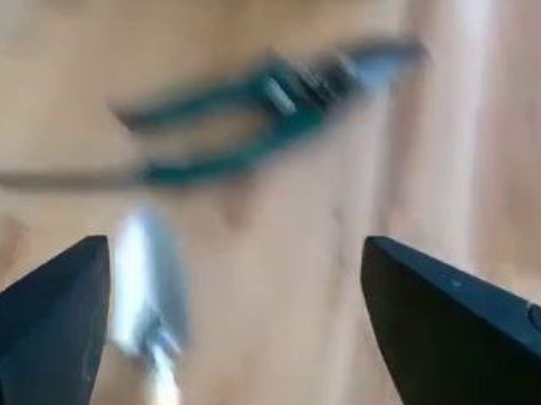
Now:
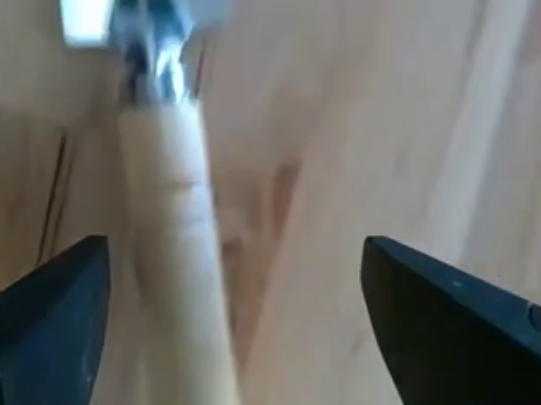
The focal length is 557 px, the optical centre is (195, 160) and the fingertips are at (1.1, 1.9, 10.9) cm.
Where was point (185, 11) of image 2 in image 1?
[175, 336]
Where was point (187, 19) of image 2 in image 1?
[176, 339]
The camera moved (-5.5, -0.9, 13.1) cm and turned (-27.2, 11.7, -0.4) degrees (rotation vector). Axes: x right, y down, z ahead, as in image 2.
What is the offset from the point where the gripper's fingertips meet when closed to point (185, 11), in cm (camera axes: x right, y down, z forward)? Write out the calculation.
Match in image 1: (175, 336)
Lens distortion: small
Corrected for the turn = (175, 336) rotated by (27.2, -11.7, 0.4) degrees = (59, 65)
Parallax in x = 59 - 185 = -126 px
Pixels from centre = 59 - 195 = -136 px
Depth = (focal length * move right - pixels from centre * move ahead) / parallax = (557 * (-5.5) - (-136) * 13.1) / (-126) = (-3063.5 - (-1781.6)) / (-126) = -1281.9 / (-126) = 10.2 cm
Right of the camera = (x - centre x) * depth / focal length = (185 - 195) * 10.2 / 557 = -0.2 cm
Down from the camera = (y - centre y) * depth / focal length = (11 - 160) * 10.2 / 557 = -2.7 cm
Offset = (right, down, depth) - fingertips = (-0.2, -2.7, 10.2) - (1.1, 1.9, 10.9) = (-1.3, -4.6, -0.7) cm
Would the fingertips close on that exact spot? no
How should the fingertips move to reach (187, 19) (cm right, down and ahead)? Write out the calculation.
Match in image 1: (176, 339)
Lens distortion: small
Corrected for the turn = (176, 339) rotated by (27.2, -11.7, 0.4) degrees = (60, 68)
Parallax in x = 60 - 187 = -127 px
Pixels from centre = 60 - 195 = -135 px
Depth = (focal length * move right - pixels from centre * move ahead) / parallax = (557 * (-5.5) - (-135) * 13.1) / (-127) = (-3063.5 - (-1768.5)) / (-127) = -1295 / (-127) = 10.2 cm
Right of the camera = (x - centre x) * depth / focal length = (187 - 195) * 10.2 / 557 = -0.1 cm
Down from the camera = (y - centre y) * depth / focal length = (19 - 160) * 10.2 / 557 = -2.6 cm
Offset = (right, down, depth) - fingertips = (-0.1, -2.6, 10.2) - (1.1, 1.9, 10.9) = (-1.2, -4.5, -0.7) cm
Would the fingertips close on that exact spot? no
